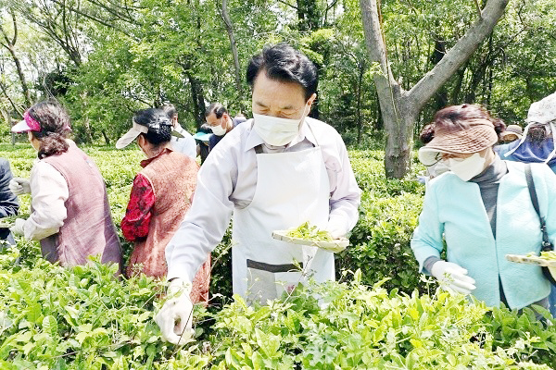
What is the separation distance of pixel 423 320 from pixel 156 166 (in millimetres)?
1812

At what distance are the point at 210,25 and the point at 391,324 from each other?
13.7 meters

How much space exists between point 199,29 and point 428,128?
12.8 meters

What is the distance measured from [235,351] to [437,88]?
4.57 meters

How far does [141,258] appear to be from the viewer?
97.8 inches

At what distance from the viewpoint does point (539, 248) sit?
6.12 feet

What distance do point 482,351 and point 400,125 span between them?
4.19m

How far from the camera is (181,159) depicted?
2.70 meters

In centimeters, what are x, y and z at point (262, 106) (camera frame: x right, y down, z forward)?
(-7, -34, 176)

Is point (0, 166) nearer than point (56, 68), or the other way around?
point (0, 166)

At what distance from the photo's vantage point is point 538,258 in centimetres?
158

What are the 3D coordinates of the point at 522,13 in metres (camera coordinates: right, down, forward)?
(8.57, -6.03, 14.25)

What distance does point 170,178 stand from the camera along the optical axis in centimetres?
255

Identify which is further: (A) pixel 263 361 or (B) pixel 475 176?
(B) pixel 475 176

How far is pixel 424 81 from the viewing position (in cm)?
505

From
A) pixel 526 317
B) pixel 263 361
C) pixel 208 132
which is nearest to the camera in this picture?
pixel 263 361

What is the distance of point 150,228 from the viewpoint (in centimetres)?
252

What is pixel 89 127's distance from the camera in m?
24.9

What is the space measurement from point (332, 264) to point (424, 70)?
60.9ft

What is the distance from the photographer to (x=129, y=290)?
1740 millimetres

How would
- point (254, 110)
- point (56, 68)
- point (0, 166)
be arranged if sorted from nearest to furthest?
1. point (254, 110)
2. point (0, 166)
3. point (56, 68)

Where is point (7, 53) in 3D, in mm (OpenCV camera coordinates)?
(-18301, -8946, 27516)

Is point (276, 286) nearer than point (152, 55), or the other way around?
point (276, 286)
